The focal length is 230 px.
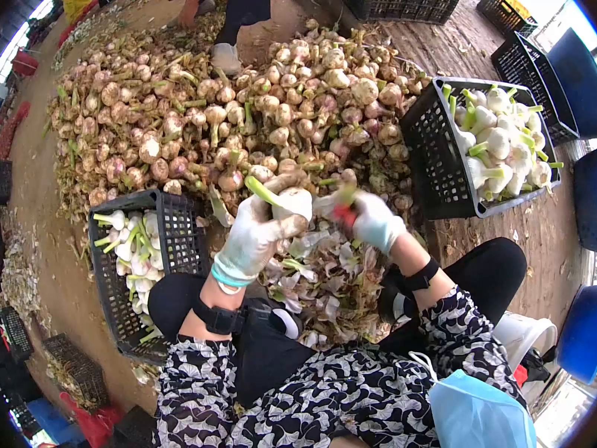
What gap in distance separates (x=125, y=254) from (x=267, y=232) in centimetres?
51.2

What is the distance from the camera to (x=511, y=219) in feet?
1.663

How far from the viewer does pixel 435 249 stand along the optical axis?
57.0 cm

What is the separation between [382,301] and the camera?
60.2 centimetres

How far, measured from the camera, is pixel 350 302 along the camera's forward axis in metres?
0.589

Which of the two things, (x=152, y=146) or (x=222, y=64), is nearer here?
(x=152, y=146)

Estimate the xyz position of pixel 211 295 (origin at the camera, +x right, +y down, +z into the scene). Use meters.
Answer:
(-0.105, 0.088, 0.257)

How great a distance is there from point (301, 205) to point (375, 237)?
0.431 feet

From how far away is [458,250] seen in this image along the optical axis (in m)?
0.542

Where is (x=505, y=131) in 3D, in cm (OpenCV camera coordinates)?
(38.9, -16.7, 27.0)

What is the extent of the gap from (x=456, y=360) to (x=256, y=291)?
50.3 centimetres

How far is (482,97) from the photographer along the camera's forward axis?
0.333 metres

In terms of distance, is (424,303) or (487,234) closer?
(424,303)

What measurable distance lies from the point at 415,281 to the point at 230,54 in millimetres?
803

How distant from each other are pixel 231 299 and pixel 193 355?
0.311ft

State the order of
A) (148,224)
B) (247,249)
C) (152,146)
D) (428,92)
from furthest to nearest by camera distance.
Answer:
(148,224), (152,146), (428,92), (247,249)

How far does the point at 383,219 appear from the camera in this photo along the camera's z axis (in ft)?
1.056

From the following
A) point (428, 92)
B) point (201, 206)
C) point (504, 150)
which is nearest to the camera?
point (504, 150)

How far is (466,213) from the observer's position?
1.217ft

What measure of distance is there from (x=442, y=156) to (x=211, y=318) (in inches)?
20.60

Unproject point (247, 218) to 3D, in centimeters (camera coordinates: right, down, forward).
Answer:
(-5.9, -0.6, 26.1)

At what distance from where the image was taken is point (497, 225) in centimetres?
51.6

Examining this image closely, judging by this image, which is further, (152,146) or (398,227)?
(152,146)
